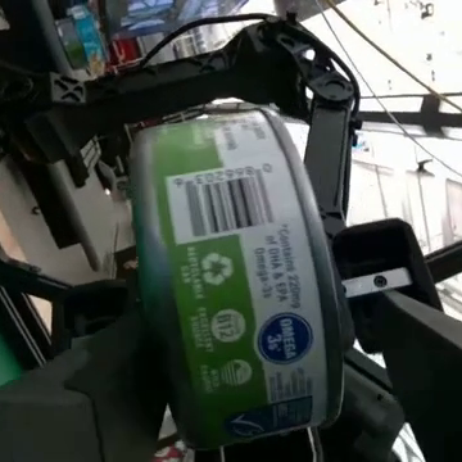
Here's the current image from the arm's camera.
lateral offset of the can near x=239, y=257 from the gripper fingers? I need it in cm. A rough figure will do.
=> 1 left
